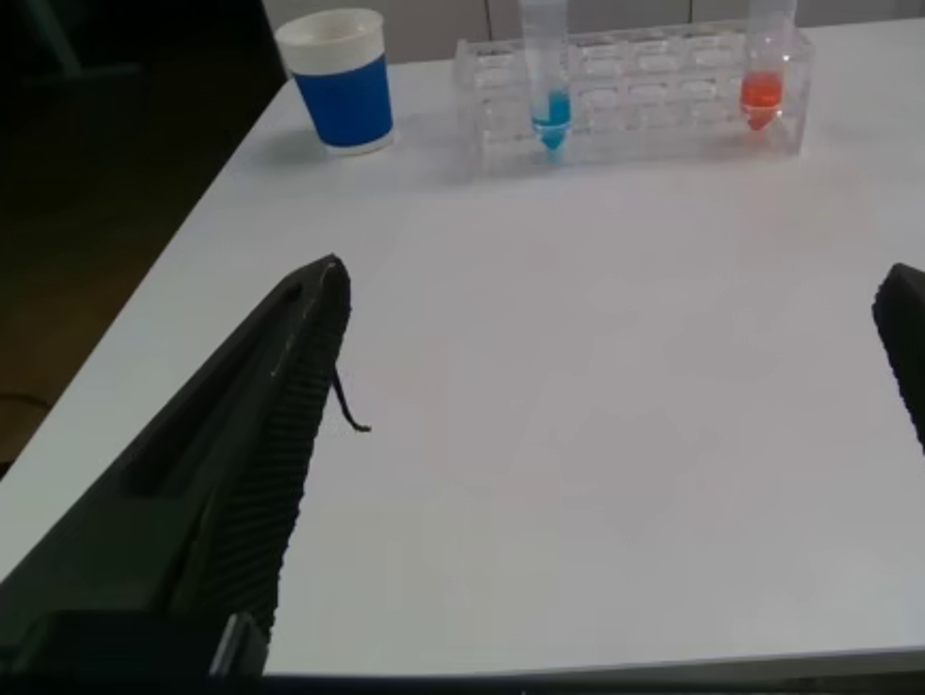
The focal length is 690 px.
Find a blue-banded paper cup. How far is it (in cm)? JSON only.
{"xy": [353, 103], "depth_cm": 51.1}
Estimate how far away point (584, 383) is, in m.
0.337
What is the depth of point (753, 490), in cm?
28.4
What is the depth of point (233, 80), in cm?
289.5
